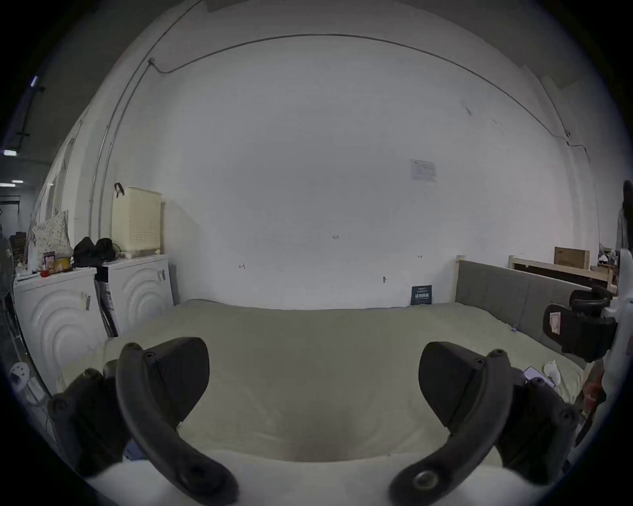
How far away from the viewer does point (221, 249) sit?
1229 millimetres

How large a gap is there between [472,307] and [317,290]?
3.445 ft

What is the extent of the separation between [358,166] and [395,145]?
35.4 centimetres

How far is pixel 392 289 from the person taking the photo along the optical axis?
1220 millimetres

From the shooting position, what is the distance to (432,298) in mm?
1213

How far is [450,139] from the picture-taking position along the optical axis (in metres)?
1.109

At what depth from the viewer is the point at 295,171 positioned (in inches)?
46.50

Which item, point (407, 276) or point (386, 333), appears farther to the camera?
point (407, 276)

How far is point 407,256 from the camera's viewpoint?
3.945 ft

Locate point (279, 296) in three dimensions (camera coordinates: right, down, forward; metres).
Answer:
(-0.253, 0.292, 1.238)

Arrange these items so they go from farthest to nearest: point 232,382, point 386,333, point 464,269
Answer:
point 464,269, point 386,333, point 232,382

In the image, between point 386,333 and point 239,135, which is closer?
point 386,333

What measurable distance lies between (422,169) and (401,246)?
2.014ft

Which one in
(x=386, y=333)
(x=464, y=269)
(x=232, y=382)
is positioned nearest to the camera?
(x=232, y=382)

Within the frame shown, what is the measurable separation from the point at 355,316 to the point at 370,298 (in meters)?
0.240

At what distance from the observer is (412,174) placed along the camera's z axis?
1.159 m

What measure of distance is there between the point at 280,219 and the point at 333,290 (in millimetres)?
585

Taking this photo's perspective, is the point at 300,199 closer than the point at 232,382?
No

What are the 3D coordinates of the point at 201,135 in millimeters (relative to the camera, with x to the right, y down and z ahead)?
(-957, -987, 1161)

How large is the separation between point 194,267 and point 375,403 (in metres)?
1.432

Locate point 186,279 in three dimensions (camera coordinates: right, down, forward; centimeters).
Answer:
(-103.7, 20.5, 125.2)

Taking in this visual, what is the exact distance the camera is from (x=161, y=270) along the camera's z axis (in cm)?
103.5

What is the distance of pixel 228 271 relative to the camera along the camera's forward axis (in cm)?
123.8
